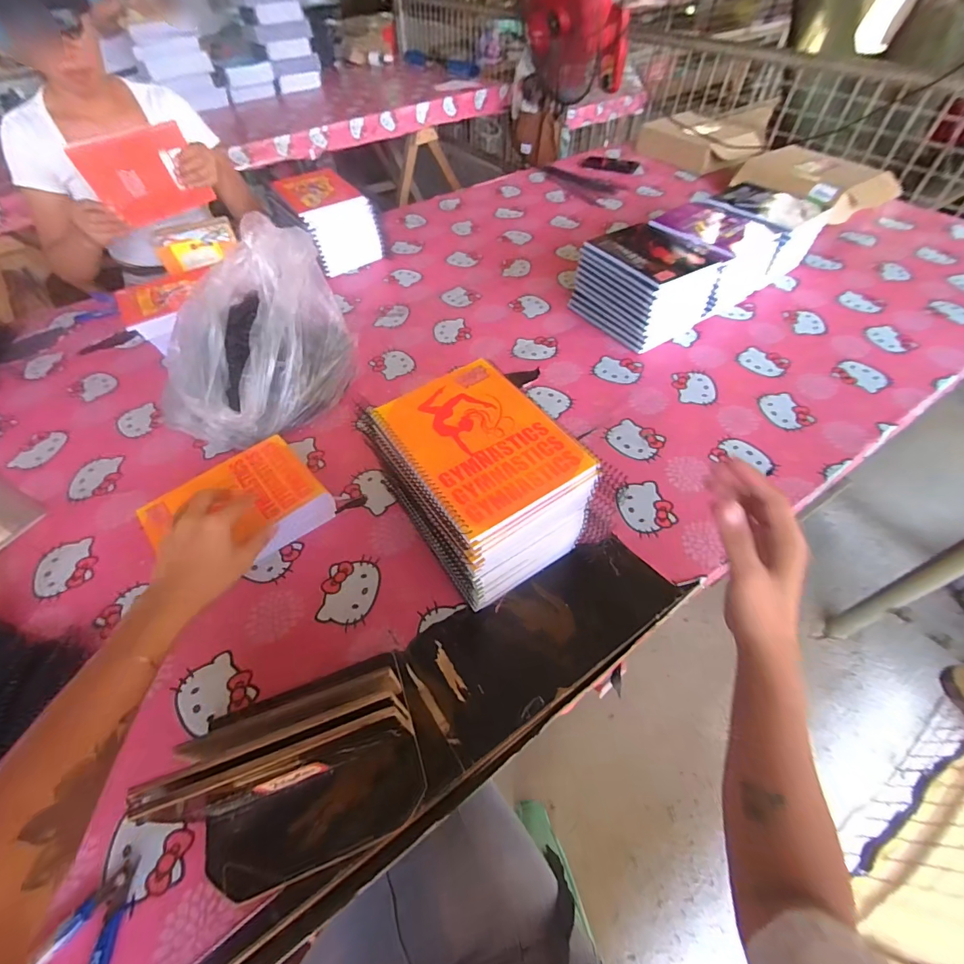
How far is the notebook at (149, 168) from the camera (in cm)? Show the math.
Opposite edges: (86, 183), (187, 143)
True span ≈ 21.7 cm
Apparent span = sqrt((187 - 86)^2 + (183 - 143)^2) = 109 px
Focal length ≈ 440 px
Depth = focal length * true span / apparent span = 440 * 21.7 / 109 = 87.6 cm
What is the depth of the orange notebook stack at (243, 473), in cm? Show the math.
Opposite edges: (152, 547), (304, 463)
True span ≈ 23.8 cm
Apparent span = sqrt((304 - 152)^2 + (547 - 463)^2) = 174 px
Depth = focal length * true span / apparent span = 440 * 23.8 / 174 = 60.2 cm
